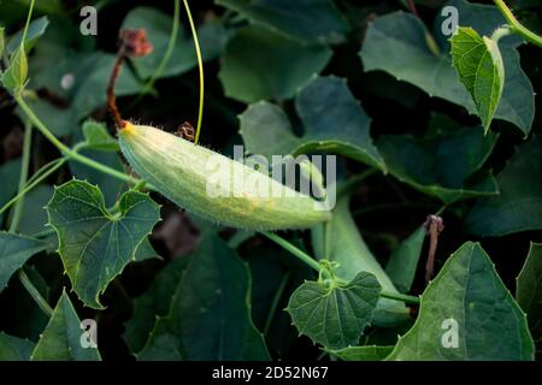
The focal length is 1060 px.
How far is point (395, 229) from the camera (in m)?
0.64
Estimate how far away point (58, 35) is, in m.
0.68
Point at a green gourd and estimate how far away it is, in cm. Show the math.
Position in the image: (207, 176)
Opposite edges: (121, 142), (328, 219)
Size in pixels = √((328 − 121)² + (219 − 142)²) = 221 px
Actual size ≈ 10.1 cm
Distance = focal length × actual size ÷ size in pixels = 1060 × 10.1 ÷ 221 = 48.4 cm
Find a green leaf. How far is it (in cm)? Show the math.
Position in the image: (470, 313)
Opposite edges: (388, 357), (513, 298)
Size in pixels = √((513 − 388)² + (357 − 298)²) = 138 px
Actual size ≈ 5.9 cm
Distance = focal length × actual size ÷ size in pixels = 1060 × 5.9 ÷ 138 = 45.3 cm
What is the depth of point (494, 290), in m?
0.45
